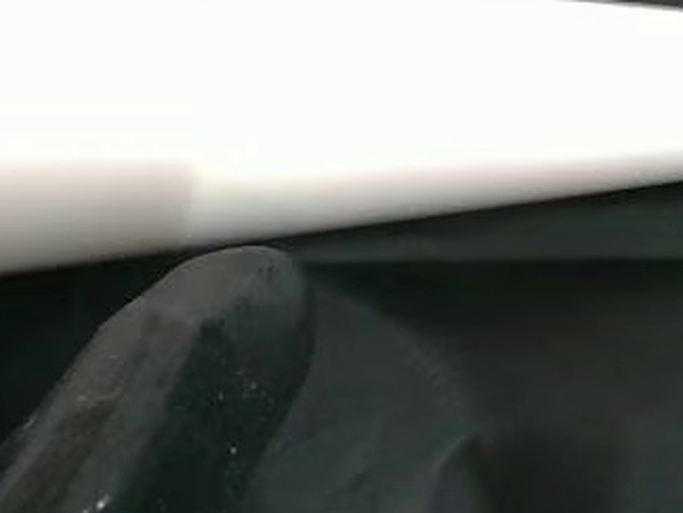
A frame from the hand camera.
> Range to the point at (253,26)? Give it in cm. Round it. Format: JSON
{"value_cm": 12}
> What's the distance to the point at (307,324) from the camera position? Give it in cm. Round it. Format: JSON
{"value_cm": 10}
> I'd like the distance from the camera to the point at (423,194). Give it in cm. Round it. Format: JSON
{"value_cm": 13}
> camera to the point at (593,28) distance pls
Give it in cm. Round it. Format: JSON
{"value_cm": 14}
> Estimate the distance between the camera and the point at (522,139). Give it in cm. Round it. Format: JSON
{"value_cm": 14}
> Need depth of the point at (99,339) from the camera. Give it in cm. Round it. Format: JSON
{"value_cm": 8}
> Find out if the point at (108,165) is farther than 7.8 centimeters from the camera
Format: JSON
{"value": true}
